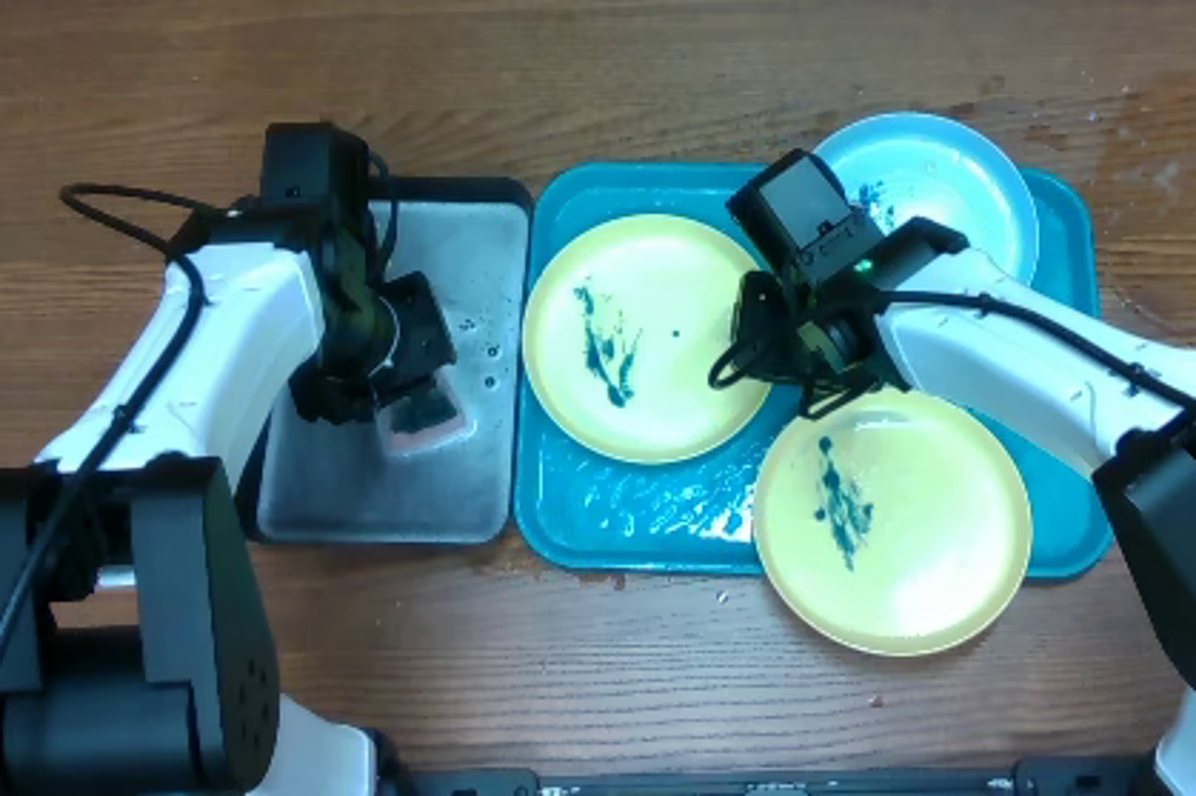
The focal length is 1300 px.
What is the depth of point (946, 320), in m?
0.60
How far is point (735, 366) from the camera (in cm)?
82.0
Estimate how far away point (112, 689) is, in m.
0.45
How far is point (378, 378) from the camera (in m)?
0.79
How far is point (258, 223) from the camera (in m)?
0.64
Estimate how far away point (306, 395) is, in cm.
80.4
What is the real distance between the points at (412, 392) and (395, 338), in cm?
4.9
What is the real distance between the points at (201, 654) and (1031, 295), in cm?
37.3
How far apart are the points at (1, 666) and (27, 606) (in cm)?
2.3
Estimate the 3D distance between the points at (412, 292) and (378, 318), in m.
0.06
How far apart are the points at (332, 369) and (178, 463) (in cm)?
29.9
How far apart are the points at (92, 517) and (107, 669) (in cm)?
5.4
